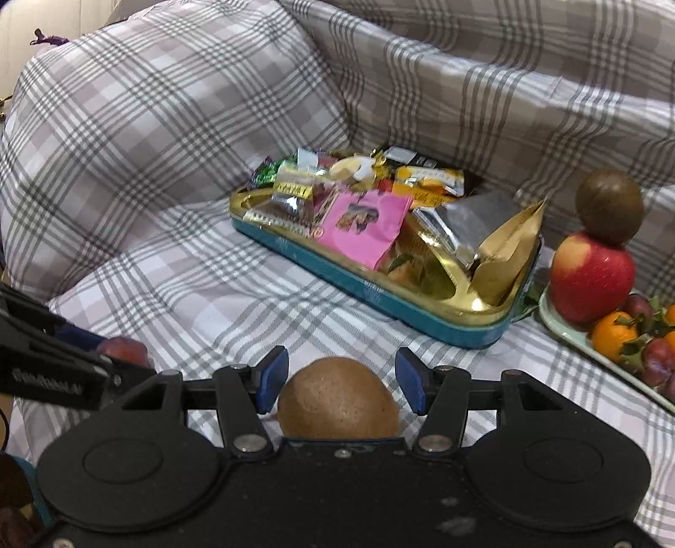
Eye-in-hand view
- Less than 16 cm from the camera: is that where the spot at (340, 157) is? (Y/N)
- N.
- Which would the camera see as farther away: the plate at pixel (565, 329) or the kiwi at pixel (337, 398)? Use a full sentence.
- Of the two, the plate at pixel (565, 329) and the kiwi at pixel (337, 398), the farther is the plate.
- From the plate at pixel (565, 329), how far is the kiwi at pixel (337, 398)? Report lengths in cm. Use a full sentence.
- The segment joining the plate at pixel (565, 329) and the kiwi at pixel (337, 398) has a length of 19.0 cm.
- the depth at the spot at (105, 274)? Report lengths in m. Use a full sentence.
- From the lens, the spot at (105, 274) is about 0.253 m away.
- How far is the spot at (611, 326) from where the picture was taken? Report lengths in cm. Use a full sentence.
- The spot at (611, 326) is at a depth of 16.9 cm.
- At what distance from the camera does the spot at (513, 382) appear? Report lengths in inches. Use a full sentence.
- In camera coordinates, the spot at (513, 382) has a depth of 3.1 in.
